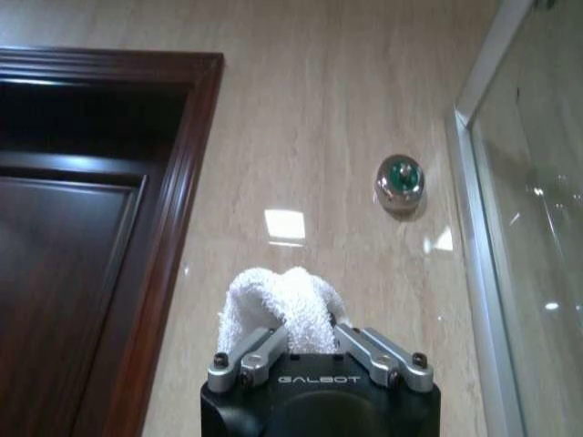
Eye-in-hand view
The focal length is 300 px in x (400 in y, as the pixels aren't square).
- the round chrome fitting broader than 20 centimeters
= No
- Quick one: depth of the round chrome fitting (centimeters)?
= 56.8
